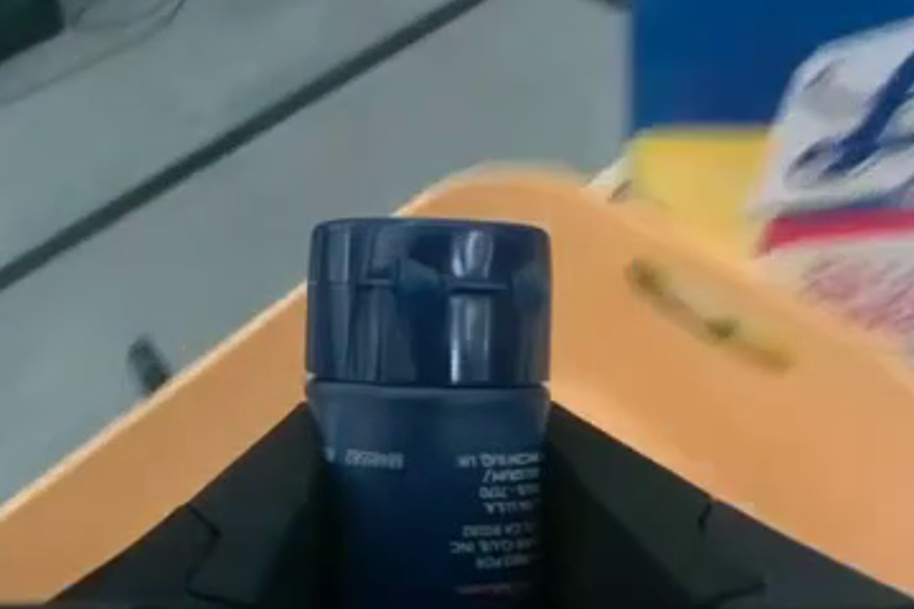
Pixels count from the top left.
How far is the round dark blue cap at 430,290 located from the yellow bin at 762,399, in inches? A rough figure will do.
About 6 in.

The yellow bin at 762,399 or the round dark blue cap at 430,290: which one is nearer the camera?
The round dark blue cap.

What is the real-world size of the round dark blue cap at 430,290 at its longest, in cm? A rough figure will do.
About 3 cm.

